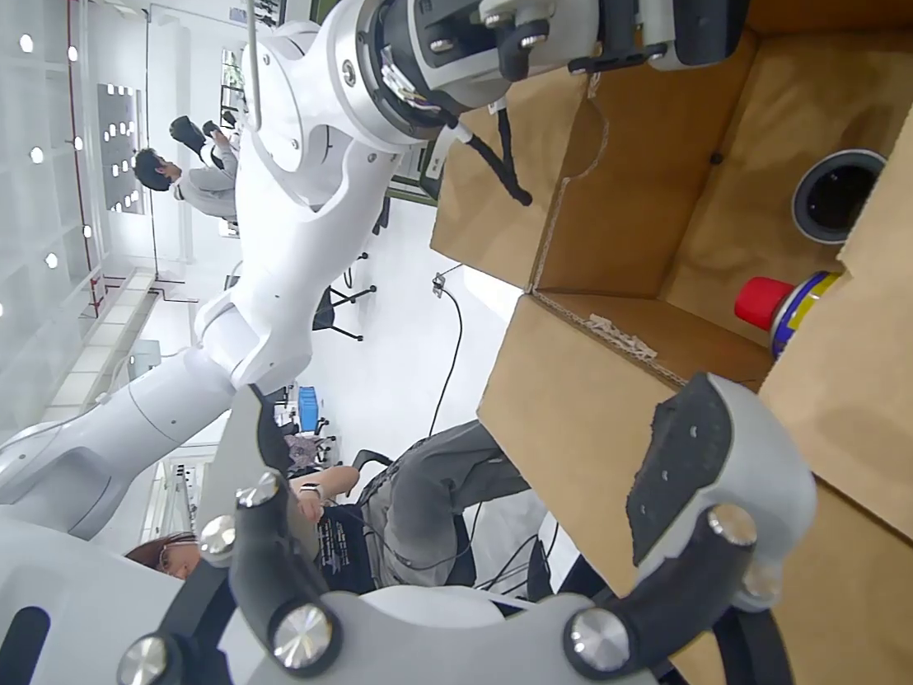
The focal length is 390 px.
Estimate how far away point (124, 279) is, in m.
5.217
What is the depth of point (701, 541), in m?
0.067
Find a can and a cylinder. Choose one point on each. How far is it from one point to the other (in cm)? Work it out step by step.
Can: pixel (768, 301), depth: about 25.4 cm
Cylinder: pixel (834, 197), depth: about 20.5 cm
Difference in the image plane: about 5.2 cm
Depth difference = 25.4 - 20.5 = 4.9 cm
Distance = sqrt(difference in the image plane^2 + depth difference^2) = sqrt(5.2^2 + 4.9^2) = 7.1 cm
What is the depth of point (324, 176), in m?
0.255
